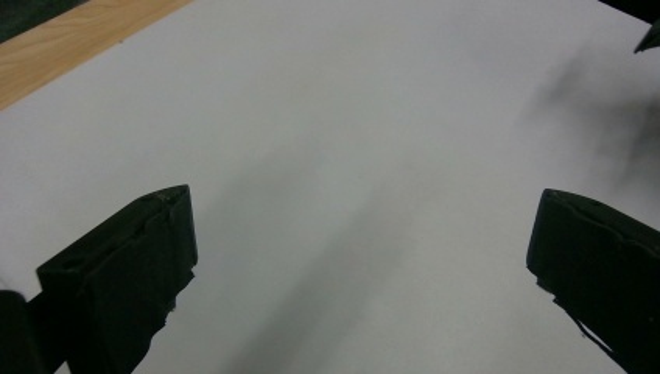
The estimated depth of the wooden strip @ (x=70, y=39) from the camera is 31.7 cm.
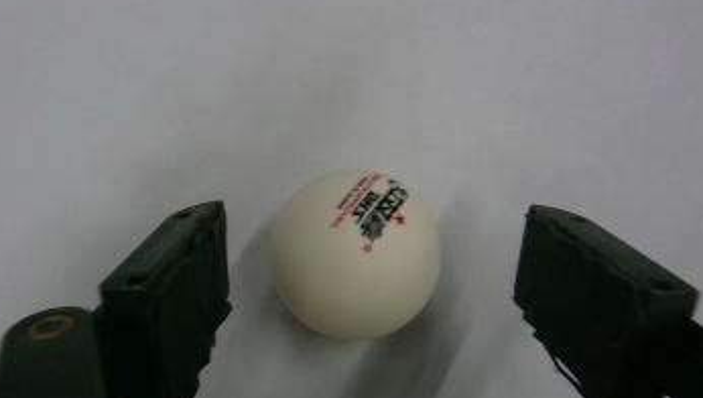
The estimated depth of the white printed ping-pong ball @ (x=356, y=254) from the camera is 8.9 cm.
